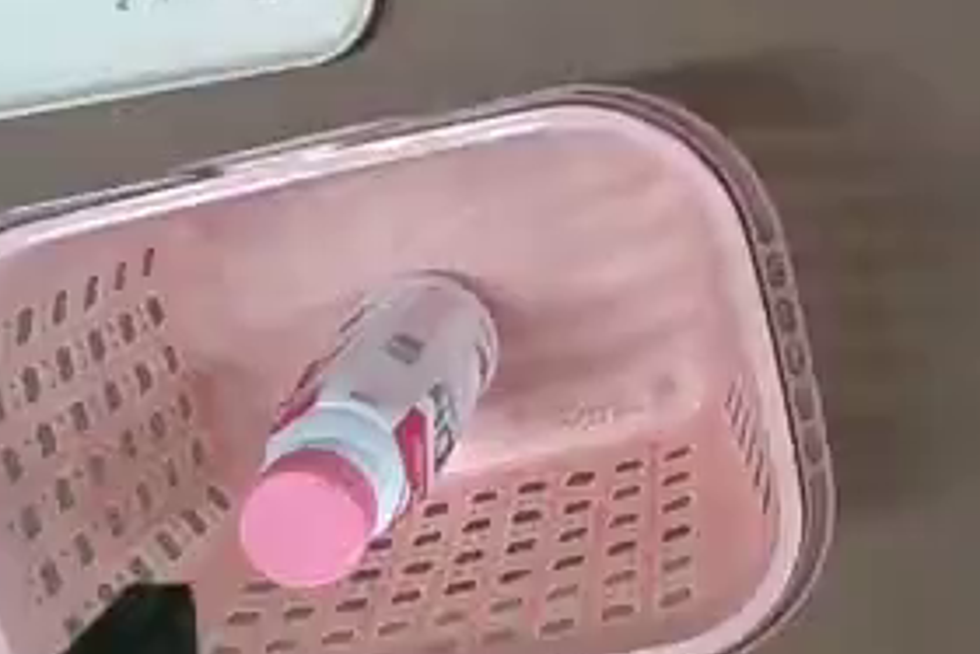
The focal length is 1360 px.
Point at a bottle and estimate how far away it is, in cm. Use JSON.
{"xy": [372, 421], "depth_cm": 44.5}
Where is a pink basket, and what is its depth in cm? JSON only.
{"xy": [92, 358], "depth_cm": 53.5}
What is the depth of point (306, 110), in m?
0.598
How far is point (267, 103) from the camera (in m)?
0.597
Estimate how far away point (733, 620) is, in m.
0.450
